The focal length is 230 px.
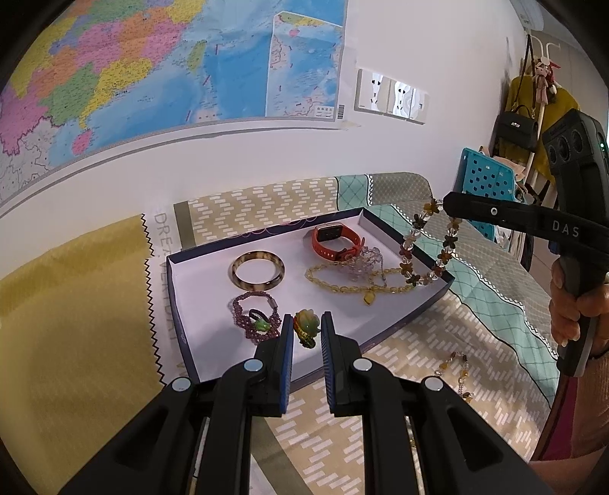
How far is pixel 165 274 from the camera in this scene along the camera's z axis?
0.828 feet

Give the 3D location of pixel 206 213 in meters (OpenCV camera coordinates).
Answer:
(-0.148, -0.075, 0.322)

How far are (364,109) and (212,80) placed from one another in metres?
0.29

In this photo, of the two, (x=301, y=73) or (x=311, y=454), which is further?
(x=301, y=73)

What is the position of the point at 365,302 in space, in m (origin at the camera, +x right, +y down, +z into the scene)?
(0.067, 0.044, 0.250)

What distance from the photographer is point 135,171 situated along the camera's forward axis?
24.5 cm

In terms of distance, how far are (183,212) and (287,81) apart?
25.6 cm

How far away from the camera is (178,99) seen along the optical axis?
22.0cm

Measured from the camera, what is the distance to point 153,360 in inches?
6.71

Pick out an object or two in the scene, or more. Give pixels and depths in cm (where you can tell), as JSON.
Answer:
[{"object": "orange smartwatch", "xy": [335, 244]}, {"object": "jewelry box", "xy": [432, 301], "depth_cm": 23.8}, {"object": "yellow beaded necklace", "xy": [357, 283]}, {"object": "clear crystal bracelet", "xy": [366, 259]}, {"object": "tortoiseshell bangle", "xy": [259, 270]}, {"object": "purple beaded bracelet", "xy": [253, 316]}]

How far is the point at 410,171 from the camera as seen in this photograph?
1.827ft

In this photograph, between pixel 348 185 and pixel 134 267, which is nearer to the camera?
pixel 134 267

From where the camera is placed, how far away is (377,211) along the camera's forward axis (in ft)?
1.35

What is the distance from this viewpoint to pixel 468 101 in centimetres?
51.0

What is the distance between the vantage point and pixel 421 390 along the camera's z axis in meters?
0.06

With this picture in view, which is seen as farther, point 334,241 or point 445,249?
point 334,241

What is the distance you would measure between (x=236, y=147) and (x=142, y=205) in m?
0.17

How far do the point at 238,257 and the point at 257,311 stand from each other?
0.09 metres
